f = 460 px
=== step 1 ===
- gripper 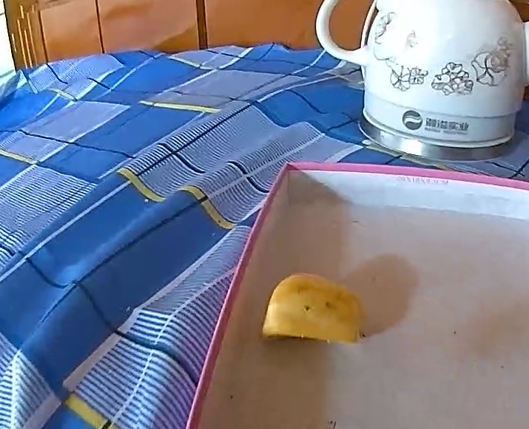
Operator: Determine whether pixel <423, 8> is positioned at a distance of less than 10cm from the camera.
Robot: No.
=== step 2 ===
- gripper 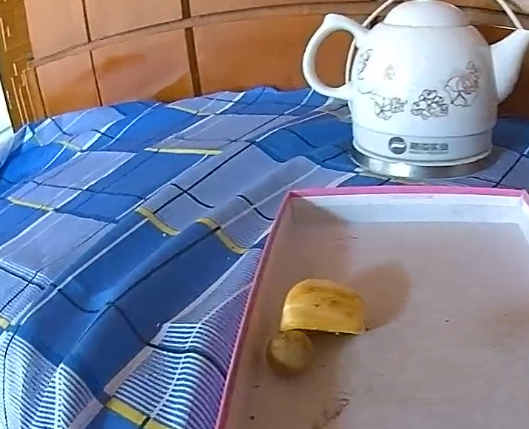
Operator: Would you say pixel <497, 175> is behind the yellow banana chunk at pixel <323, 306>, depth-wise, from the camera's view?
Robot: Yes.
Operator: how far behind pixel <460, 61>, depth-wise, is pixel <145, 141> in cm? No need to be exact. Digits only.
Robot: 31
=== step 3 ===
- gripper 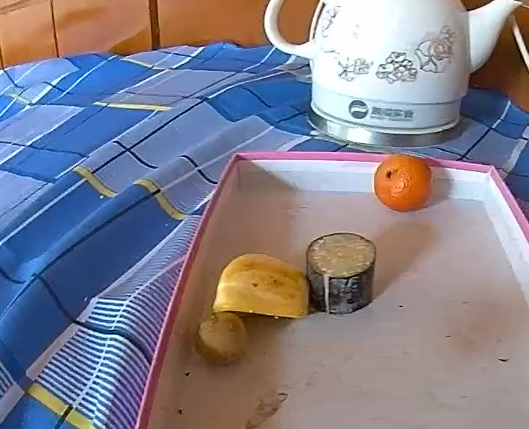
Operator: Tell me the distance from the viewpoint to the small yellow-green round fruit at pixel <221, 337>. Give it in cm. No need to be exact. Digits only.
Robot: 19
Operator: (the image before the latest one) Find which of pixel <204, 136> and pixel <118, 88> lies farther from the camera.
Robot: pixel <118, 88>
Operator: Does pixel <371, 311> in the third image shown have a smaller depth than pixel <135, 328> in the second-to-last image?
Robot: Yes.
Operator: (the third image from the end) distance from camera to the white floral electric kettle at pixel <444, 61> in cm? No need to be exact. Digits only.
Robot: 33
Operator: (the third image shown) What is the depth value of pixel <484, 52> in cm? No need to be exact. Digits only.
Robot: 37
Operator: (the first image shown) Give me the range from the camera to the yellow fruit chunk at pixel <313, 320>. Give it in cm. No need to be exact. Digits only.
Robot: 19
